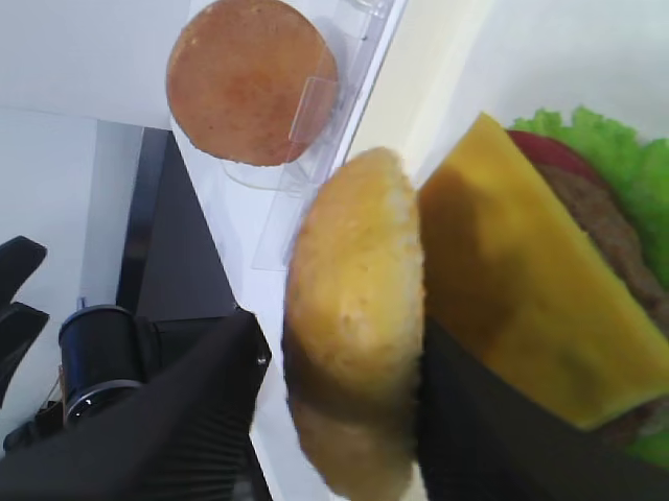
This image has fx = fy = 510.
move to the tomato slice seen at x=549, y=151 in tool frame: right by 6.0cm, up by 3.7cm, forward by 3.7cm
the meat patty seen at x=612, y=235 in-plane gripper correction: right by 6.6cm, up by 2.3cm
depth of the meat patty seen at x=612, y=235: 12.2cm
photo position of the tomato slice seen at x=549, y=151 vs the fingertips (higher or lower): higher
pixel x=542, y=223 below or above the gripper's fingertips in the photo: above
